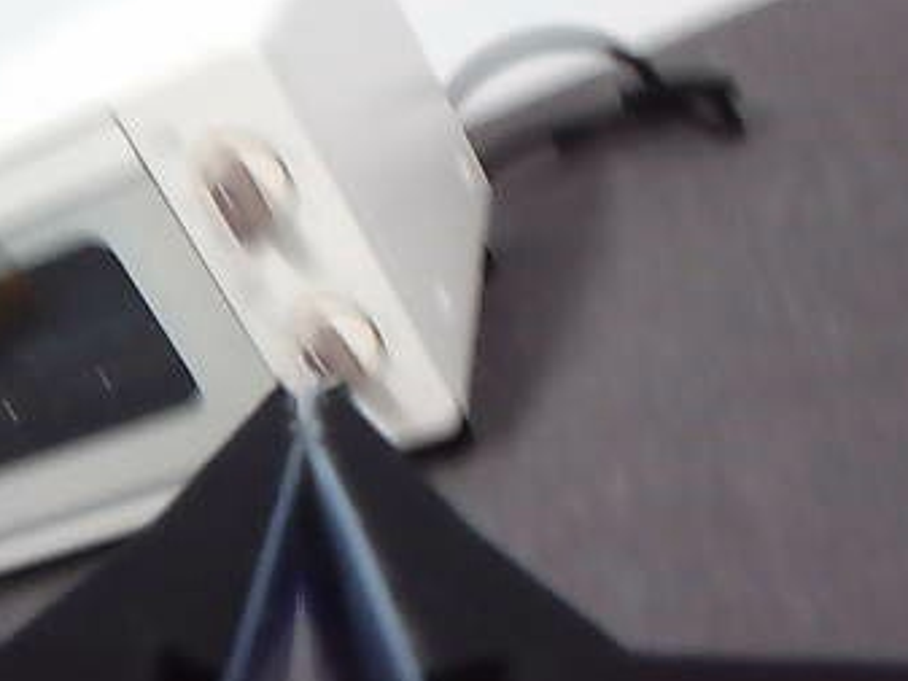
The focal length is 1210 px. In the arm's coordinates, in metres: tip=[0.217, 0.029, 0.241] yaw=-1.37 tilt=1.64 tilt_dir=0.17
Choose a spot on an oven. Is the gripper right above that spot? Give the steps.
Oven: at (82, 294)
Going straight down, the gripper lands: below the image
Offset right in the image ≈ -0.136 m
Offset up in the image ≈ 0.350 m
Image right, in the arm's axes = (cos(yaw), sin(yaw)) = (cos(-1.37), sin(-1.37)) = (0.199, -0.980)
Image up, in the arm's axes = (-sin(yaw), cos(yaw)) = (0.980, 0.199)
Move = offset right · image right + offset up · image up = -0.136 · (0.199, -0.980) + 0.350 · (0.980, 0.199) = (0.316, 0.203) m
New position = tip + move = (0.217, 0.029) + (0.316, 0.203) = (0.533, 0.232) m
Length of the move = √(0.316² + 0.203²) = 0.376 m
Lined up (within 0.02 m)? 0.376 ≥ 0.02, so no
